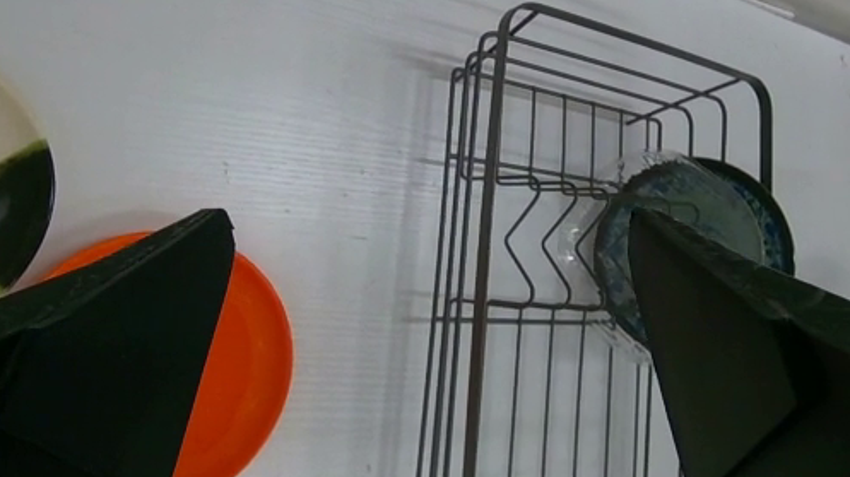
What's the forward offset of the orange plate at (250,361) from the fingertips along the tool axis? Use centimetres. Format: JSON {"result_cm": 6.9}
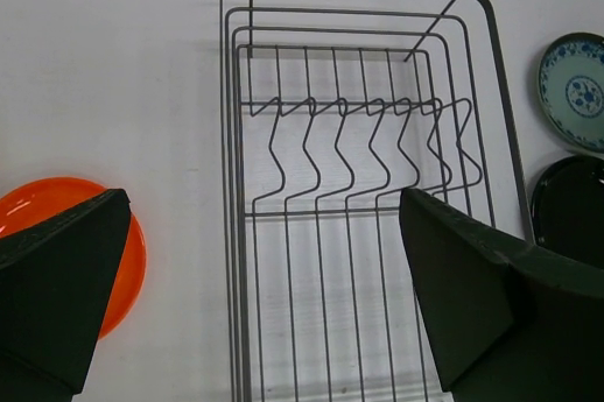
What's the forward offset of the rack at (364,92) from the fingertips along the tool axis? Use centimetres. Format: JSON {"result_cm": 27.8}
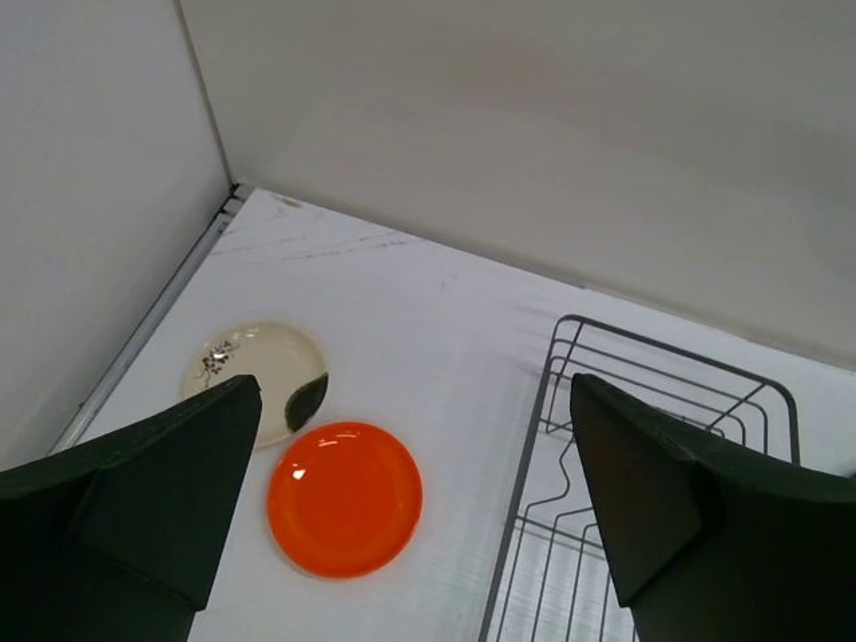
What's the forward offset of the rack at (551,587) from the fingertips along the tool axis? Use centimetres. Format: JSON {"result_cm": 4.0}
